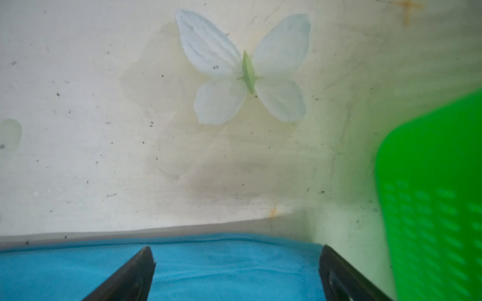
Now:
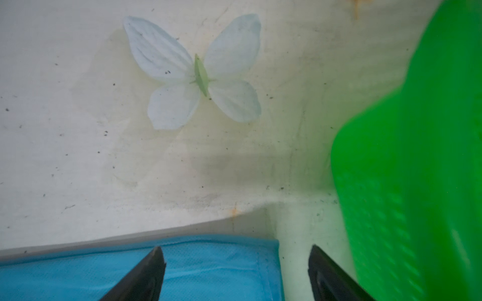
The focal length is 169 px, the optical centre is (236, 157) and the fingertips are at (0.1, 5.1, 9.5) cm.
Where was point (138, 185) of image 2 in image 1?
[179, 178]
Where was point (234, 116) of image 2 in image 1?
[279, 115]
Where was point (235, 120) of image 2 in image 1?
[280, 119]
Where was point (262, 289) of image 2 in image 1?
[304, 294]
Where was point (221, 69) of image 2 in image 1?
[268, 67]
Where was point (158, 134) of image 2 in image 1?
[203, 129]
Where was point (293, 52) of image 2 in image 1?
[341, 55]
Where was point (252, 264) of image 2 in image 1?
[297, 267]
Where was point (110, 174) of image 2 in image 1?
[153, 166]
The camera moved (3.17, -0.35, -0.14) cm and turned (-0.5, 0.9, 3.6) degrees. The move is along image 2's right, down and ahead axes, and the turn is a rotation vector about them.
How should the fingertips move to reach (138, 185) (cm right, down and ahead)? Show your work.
Match in image 1: (179, 178)
Lens distortion: small
Corrected for the turn = (179, 178) rotated by (0.5, -0.9, -3.6) degrees = (177, 180)
Parallax in x = 177 − 138 = 39 px
Pixels from centre = 177 − 236 = -59 px
Depth = (focal length × move right − pixels from centre × move ahead) ÷ parallax = (169 × 3.17 − (-59) × (-0.14)) ÷ 39 = (535.73 − 8.26) ÷ 39 = 527.47 ÷ 39 = 13.5 cm
Right of the camera ≈ -7.9 cm
Down from the camera ≈ 2.1 cm
Offset = (right, down, depth) − fingertips = (-7.9, 2.1, 13.5) − (0.1, 5.1, 9.5) = (-8.0, -3.0, 4.0) cm
Would closing now pinch that exact spot? no
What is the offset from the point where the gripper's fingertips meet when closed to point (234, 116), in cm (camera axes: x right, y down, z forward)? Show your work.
Match in image 1: (279, 115)
Lens distortion: small
Corrected for the turn = (279, 115) rotated by (0.5, -0.9, -3.6) degrees = (274, 111)
Parallax in x = 274 − 234 = 40 px
Pixels from centre = 274 − 236 = 38 px
Depth = (focal length × move right − pixels from centre × move ahead) ÷ parallax = (169 × 3.17 − 38 × (-0.14)) ÷ 40 = (535.73 − (-5.32)) ÷ 40 = 541.05 ÷ 40 = 13.5 cm
Right of the camera ≈ -0.2 cm
Down from the camera ≈ -3.0 cm
Offset = (right, down, depth) − fingertips = (-0.2, -3.0, 13.5) − (0.1, 5.1, 9.5) = (-0.3, -8.1, 4.0) cm
Would closing now pinch that exact spot? no
